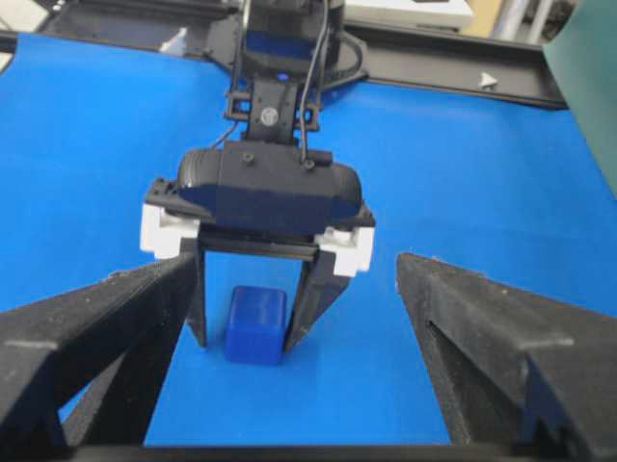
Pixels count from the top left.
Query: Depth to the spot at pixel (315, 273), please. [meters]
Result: Roughly 0.359 m.
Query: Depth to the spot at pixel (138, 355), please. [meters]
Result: Roughly 0.130 m.
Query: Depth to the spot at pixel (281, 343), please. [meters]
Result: Roughly 0.423 m.
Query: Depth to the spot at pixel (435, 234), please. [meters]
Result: Roughly 0.576 m.
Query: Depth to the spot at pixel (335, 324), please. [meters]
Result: Roughly 0.483 m.
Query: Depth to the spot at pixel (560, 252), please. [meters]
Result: Roughly 0.580 m.
